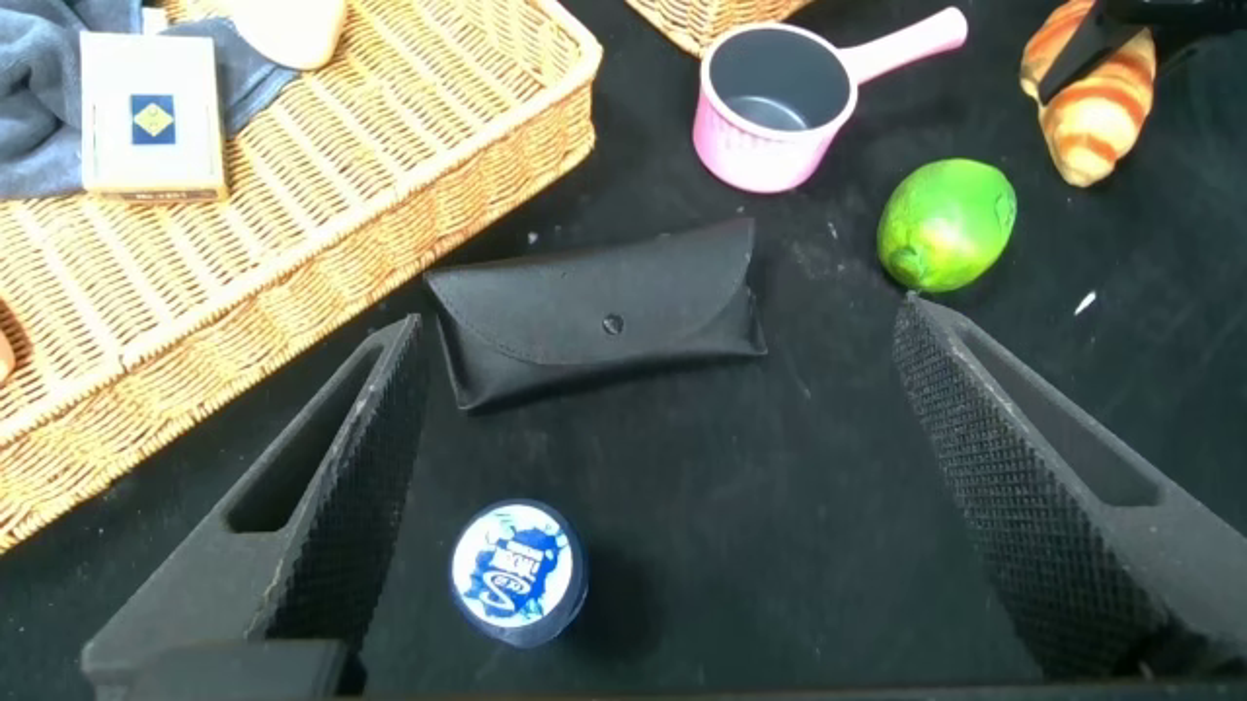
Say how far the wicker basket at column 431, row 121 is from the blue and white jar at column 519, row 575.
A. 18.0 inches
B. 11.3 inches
B
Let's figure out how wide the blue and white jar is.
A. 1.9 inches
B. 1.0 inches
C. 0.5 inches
A
